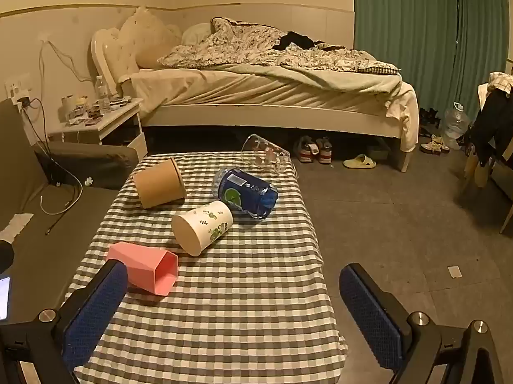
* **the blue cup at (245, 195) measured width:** 6.8 centimeters.
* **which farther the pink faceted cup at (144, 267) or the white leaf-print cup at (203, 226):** The white leaf-print cup.
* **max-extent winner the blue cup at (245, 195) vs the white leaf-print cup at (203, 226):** The blue cup.
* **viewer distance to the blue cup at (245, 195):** 43.5 centimeters.
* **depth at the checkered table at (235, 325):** 29.4 centimeters.
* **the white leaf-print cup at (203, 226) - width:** 6.1 centimeters.
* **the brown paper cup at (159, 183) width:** 8.7 centimeters.
